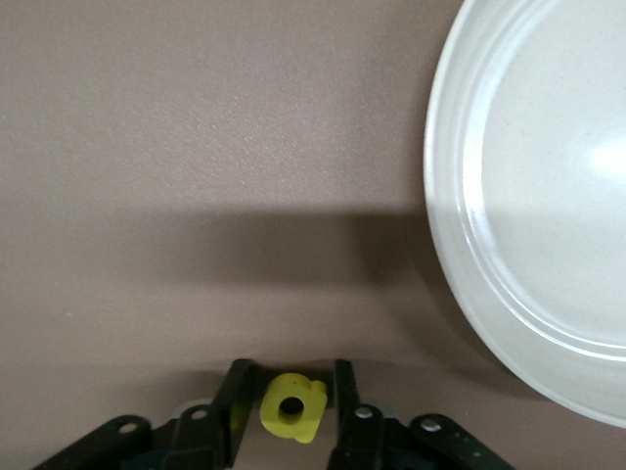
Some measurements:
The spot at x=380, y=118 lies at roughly 146 millimetres from the camera.
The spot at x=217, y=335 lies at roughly 155 millimetres from the camera.
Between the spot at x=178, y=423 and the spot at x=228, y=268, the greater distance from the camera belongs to the spot at x=228, y=268.
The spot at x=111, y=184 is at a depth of 146 millimetres.
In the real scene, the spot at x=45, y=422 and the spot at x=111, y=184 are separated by 104 millimetres, point to point.
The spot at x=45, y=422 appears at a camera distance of 157 millimetres.
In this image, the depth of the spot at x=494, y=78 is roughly 138 millimetres.
